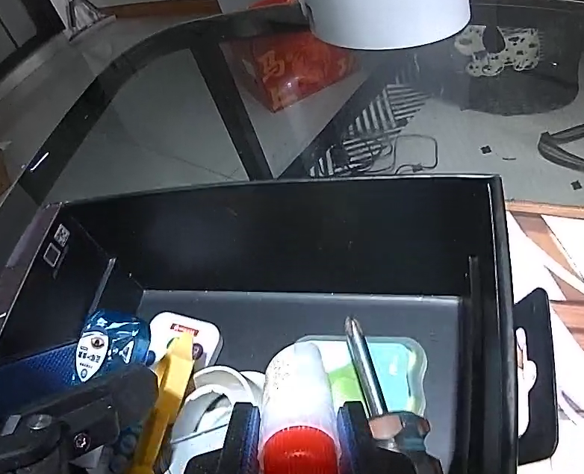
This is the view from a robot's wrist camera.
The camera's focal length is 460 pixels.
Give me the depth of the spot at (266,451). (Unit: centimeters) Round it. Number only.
10

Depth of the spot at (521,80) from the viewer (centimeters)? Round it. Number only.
29

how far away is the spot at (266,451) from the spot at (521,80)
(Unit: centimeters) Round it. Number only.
30

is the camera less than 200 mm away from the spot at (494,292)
yep

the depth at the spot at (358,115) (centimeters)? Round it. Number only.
30

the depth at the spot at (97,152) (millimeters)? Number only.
383

